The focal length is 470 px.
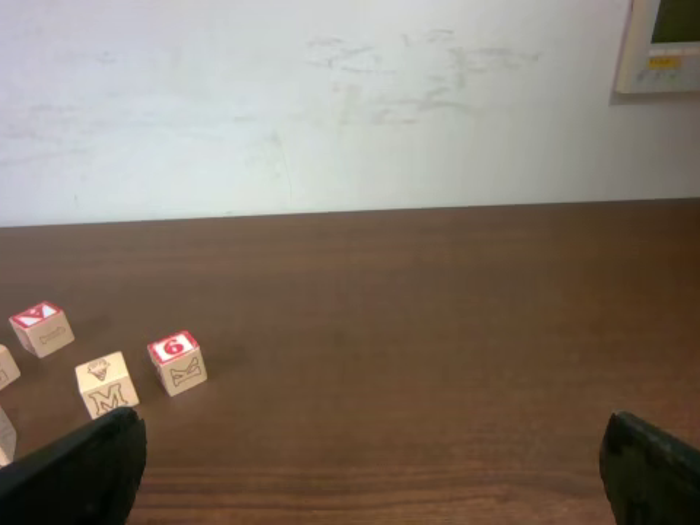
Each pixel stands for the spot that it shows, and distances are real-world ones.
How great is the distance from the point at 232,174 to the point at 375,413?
390 mm

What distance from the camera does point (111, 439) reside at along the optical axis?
8.5 centimetres

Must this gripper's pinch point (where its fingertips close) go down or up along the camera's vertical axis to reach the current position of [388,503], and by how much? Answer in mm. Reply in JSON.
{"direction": "down", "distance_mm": 101}

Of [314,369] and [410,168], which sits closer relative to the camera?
[314,369]

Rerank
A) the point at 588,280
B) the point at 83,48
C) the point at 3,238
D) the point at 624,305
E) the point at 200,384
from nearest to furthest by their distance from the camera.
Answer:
the point at 200,384, the point at 624,305, the point at 588,280, the point at 83,48, the point at 3,238

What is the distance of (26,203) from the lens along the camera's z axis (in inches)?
24.70

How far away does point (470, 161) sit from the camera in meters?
0.591

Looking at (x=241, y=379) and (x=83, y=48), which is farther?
(x=83, y=48)

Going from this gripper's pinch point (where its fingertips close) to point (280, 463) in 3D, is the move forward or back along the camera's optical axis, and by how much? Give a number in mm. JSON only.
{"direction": "forward", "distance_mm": 198}

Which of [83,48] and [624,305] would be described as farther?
[83,48]

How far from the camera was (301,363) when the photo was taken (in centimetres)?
37.2

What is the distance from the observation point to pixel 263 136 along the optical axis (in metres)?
0.579

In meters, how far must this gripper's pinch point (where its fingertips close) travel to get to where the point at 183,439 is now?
0.258

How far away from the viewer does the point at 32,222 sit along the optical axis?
2.102 feet

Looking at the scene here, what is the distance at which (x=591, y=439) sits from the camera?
292 mm

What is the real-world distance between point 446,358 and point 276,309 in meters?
0.163

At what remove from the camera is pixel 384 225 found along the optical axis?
58.7cm

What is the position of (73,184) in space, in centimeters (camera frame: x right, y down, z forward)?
(-35.1, -9.9, 61.4)

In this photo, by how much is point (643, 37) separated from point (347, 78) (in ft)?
1.106

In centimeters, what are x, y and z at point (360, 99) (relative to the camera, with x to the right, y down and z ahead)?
(1.3, -19.1, 55.5)

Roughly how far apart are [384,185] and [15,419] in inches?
17.36

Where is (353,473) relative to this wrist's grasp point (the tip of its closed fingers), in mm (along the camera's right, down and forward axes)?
(-2, 92, 189)

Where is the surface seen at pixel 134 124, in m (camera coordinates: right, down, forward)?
(-0.256, -0.165, 0.574)

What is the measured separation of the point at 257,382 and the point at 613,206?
510 mm

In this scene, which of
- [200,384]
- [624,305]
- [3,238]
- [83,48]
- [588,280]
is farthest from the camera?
[3,238]

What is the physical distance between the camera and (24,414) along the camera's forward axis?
0.341 metres
